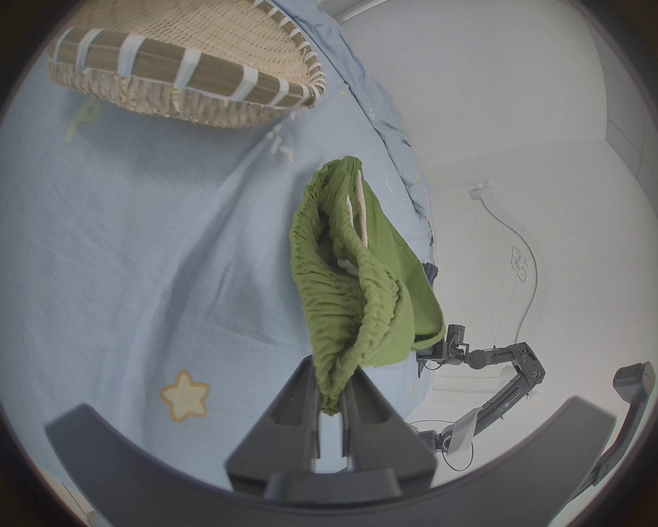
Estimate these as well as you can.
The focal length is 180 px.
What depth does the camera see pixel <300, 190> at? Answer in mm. 195 mm
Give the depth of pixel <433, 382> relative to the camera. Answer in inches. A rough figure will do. 30 in
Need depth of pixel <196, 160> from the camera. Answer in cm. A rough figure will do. 10 cm
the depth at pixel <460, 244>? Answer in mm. 997 mm
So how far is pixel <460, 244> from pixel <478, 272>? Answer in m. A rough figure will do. 0.23 m
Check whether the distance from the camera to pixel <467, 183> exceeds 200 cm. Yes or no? no
